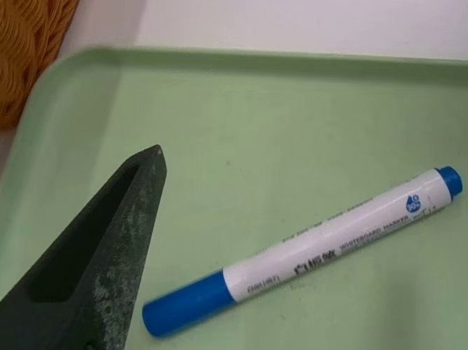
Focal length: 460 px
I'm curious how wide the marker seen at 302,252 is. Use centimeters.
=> 1.6 centimeters
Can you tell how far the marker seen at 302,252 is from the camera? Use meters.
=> 0.187 meters
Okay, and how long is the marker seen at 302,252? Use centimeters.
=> 14.4 centimeters
